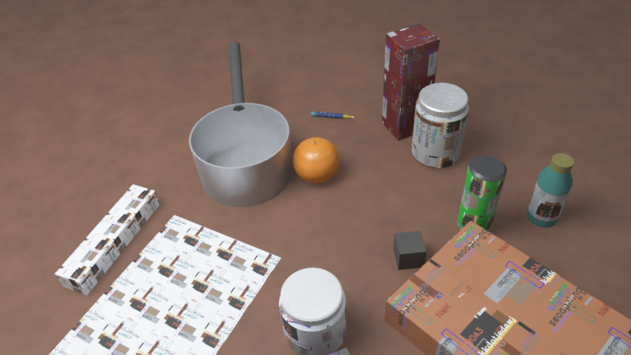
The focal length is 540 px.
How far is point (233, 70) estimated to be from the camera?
1026 mm

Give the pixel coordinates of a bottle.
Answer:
[551,191]

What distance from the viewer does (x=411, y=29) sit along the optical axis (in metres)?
0.927

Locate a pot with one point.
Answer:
(241, 146)

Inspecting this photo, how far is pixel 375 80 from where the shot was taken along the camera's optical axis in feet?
3.827

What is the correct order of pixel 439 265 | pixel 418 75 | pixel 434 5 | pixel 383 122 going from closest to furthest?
pixel 439 265 < pixel 418 75 < pixel 383 122 < pixel 434 5

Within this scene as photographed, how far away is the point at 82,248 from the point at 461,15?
3.359 feet

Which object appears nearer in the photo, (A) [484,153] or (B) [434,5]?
(A) [484,153]

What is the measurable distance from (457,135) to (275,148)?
33.3 centimetres

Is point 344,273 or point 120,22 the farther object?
point 120,22

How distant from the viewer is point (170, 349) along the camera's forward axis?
744 millimetres

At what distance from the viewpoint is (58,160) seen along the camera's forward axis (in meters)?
1.034

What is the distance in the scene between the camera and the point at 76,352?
74.8 cm

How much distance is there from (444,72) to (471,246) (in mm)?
519

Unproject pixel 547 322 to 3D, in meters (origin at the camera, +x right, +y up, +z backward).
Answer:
(0.295, -0.185, -0.686)

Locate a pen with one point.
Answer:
[329,115]

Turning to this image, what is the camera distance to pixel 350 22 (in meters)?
1.347

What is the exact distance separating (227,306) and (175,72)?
640 millimetres

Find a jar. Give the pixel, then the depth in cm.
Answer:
(313, 312), 66.5 cm

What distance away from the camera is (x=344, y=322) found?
2.331 feet

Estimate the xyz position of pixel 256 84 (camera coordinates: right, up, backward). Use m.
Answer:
(-0.128, 0.202, -1.178)
